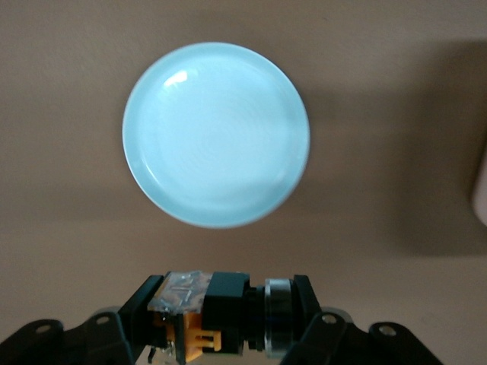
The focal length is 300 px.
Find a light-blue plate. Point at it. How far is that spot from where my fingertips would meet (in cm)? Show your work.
Where the fingertips would meet: pixel (227, 297), depth ≈ 16.4 cm
Light-blue plate: pixel (217, 127), depth ≈ 30.5 cm
Ahead = object depth - fingertip depth = 30.5 - 16.4 = 14.1 cm
Right of the fingertips ≈ -1.9 cm
Down from the fingertips ≈ -12.3 cm
Total distance = √(ahead² + right² + down²) = √(14.1² + (-1.9)² + (-12.3)²) = 18.8 cm
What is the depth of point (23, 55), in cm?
27.4
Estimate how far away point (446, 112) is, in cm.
32.0
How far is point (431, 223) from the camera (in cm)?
36.7
